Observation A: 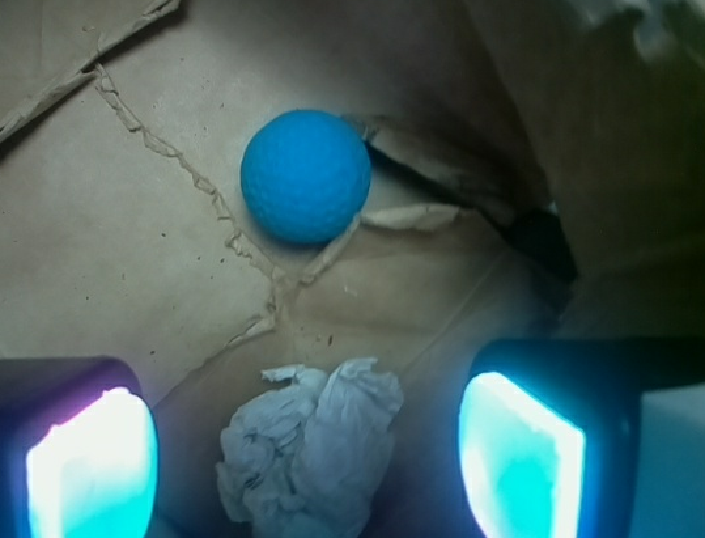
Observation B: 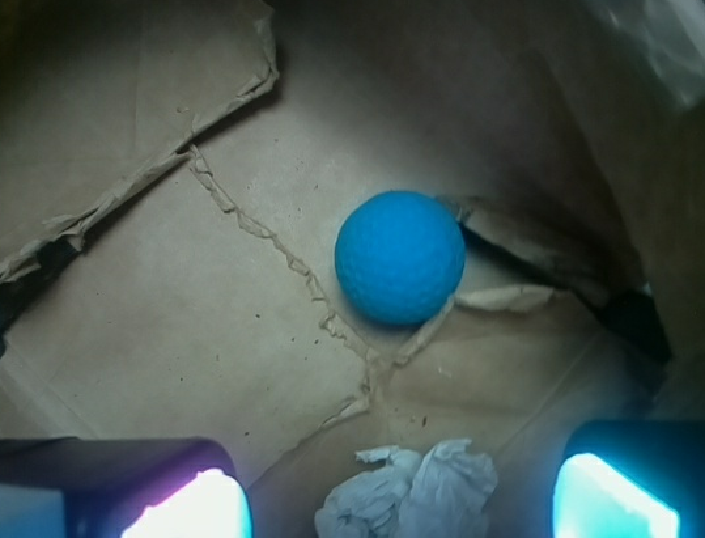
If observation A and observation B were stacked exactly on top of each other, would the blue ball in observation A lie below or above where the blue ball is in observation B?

Above

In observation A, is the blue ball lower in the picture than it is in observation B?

No

